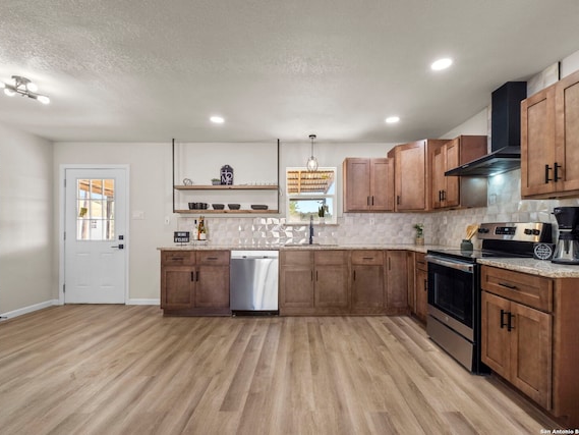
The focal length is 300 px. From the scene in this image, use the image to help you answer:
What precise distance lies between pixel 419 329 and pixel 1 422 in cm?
351

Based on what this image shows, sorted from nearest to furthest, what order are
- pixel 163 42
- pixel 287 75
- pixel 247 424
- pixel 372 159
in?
pixel 247 424 → pixel 163 42 → pixel 287 75 → pixel 372 159

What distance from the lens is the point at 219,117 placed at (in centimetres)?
367

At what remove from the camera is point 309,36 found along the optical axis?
2.06 meters

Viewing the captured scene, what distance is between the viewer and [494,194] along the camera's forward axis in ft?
10.3

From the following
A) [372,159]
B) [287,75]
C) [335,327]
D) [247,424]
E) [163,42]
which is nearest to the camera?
[247,424]

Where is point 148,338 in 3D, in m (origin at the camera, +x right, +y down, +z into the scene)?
(-1.47, 1.26, 3.20)

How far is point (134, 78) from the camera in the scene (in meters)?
2.74

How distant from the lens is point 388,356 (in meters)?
2.64

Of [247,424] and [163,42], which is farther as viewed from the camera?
[163,42]

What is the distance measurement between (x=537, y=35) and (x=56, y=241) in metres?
6.14

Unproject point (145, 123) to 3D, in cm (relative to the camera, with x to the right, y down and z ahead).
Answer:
(-185, -120, 394)

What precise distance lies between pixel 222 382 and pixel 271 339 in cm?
90

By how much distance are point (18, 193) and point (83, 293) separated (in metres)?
1.65

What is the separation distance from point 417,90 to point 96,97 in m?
3.23

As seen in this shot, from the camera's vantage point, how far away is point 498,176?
10.2 feet

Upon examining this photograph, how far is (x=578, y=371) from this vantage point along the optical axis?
62.9 inches

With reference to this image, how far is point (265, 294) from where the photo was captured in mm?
3934

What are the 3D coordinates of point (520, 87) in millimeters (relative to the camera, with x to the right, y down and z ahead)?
(2087, -1174, 2613)

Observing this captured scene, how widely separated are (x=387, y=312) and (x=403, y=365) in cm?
144

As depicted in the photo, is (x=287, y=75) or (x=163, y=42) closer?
(x=163, y=42)

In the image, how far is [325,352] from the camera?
273 cm

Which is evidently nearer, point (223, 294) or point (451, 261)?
point (451, 261)
